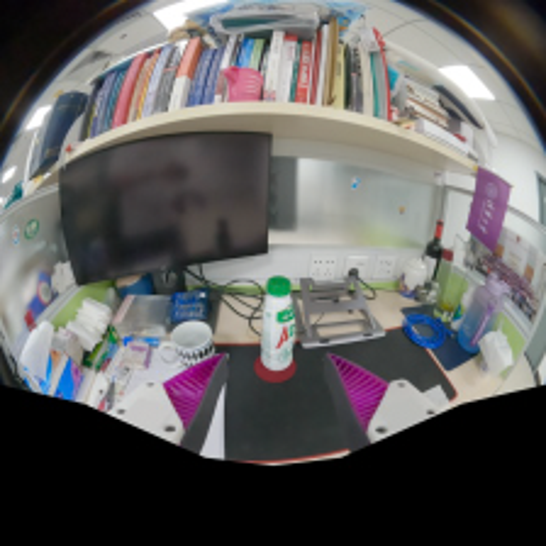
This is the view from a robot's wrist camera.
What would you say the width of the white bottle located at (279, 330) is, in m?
0.051m
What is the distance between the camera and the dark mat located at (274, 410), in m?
Looks like 0.323m.
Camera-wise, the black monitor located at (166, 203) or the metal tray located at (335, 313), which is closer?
It's the black monitor.
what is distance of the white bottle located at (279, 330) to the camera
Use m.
0.359m, roughly.
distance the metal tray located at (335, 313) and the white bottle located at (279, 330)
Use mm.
roughly 281mm
